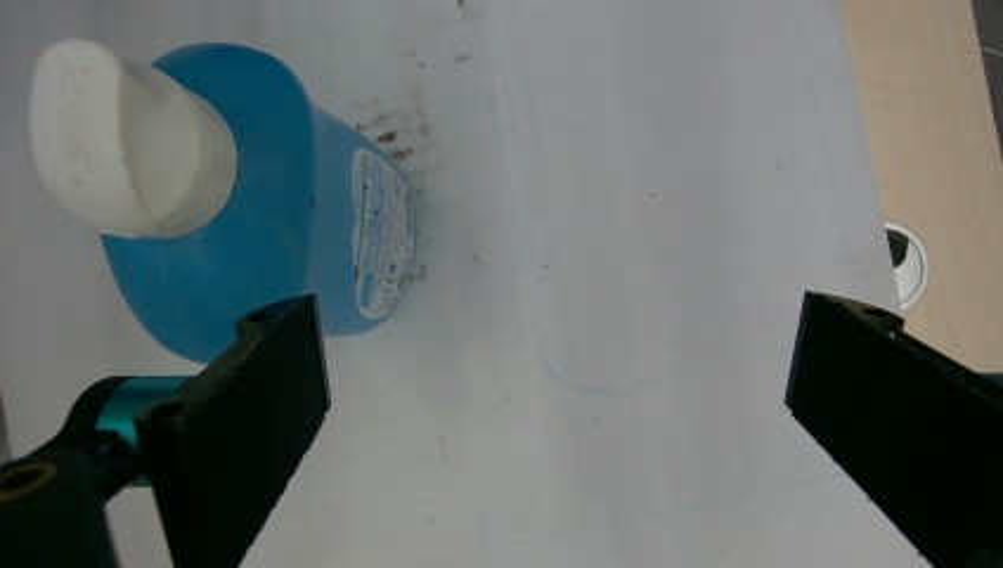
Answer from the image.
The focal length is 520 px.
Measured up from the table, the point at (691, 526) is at 0.0 centimeters.
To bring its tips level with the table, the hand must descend 16.9 centimeters.
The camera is 28.2 centimeters above the table.
